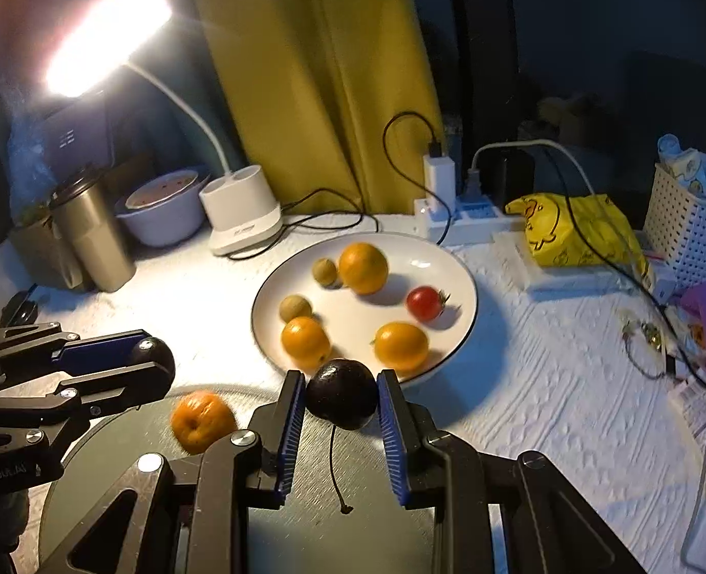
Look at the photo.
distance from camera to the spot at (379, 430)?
Around 7.3 inches
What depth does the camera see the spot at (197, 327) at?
Around 10.9 inches
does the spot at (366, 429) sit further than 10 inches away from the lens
No
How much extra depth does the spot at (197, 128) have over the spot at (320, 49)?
Around 2.5 inches
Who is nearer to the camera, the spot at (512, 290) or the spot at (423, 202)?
The spot at (512, 290)
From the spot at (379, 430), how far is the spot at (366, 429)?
Around 0.3 inches
